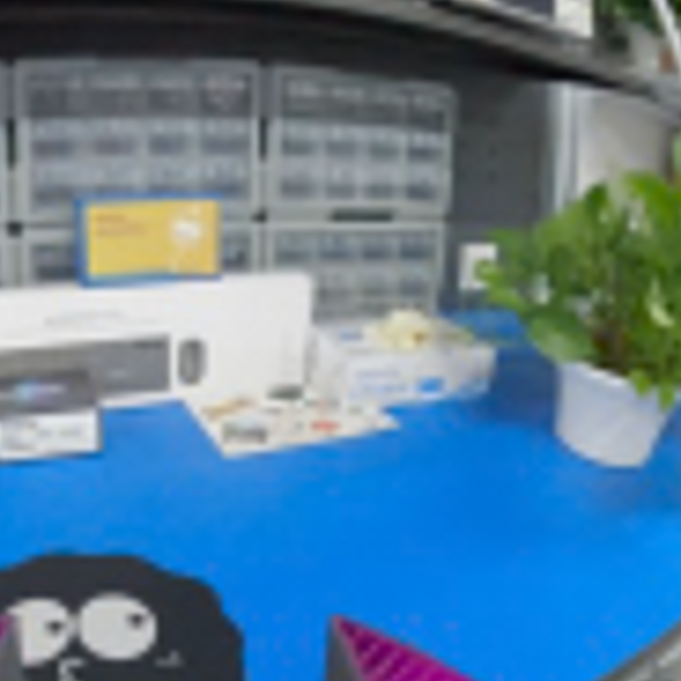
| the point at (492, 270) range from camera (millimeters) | 721 |
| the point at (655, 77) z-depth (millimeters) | 980 |
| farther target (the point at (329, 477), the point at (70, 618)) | point at (329, 477) |
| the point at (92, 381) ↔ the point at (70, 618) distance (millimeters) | 300 |
